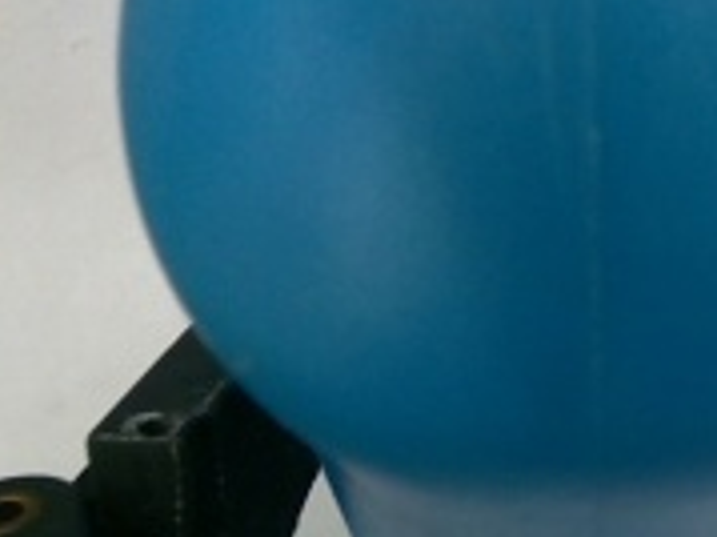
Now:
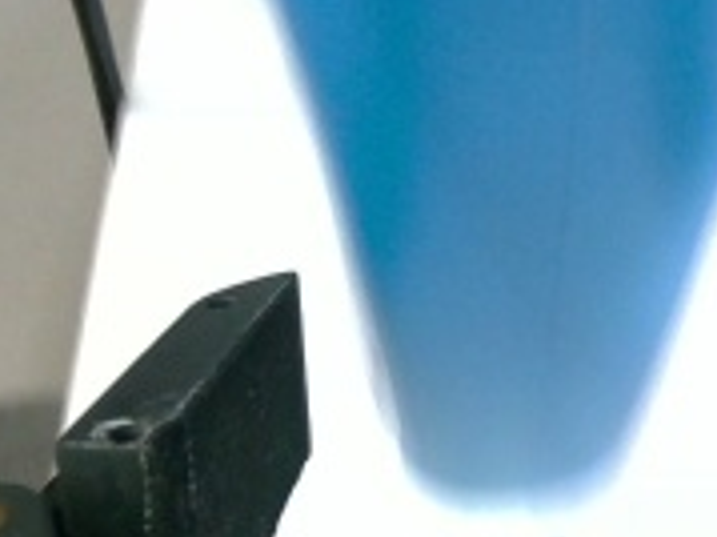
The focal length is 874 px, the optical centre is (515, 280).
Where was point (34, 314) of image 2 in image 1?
out of view
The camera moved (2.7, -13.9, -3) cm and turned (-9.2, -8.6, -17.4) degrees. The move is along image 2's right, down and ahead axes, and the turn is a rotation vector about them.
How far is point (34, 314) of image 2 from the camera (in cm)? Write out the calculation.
Same point in image 1: out of view, so can't triangulate
Estimated depth ≈ 105.1 cm
